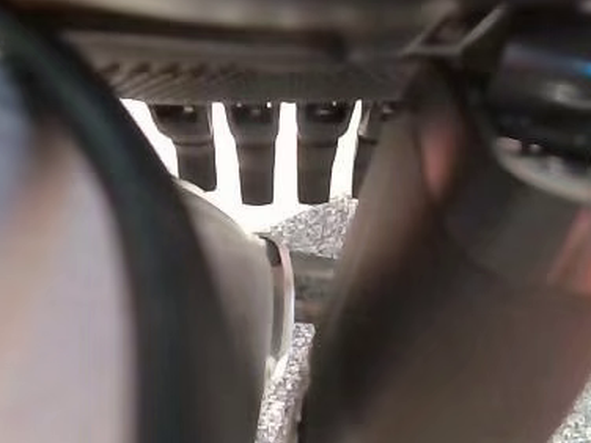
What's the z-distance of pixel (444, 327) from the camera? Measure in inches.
2.6 inches.
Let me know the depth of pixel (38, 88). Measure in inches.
2.5 inches.
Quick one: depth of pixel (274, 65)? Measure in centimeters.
7.1 centimeters.
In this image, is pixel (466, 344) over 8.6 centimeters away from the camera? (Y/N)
N.
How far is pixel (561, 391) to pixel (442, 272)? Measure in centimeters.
2.6 centimeters.
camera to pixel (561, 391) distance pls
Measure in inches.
2.7 inches.
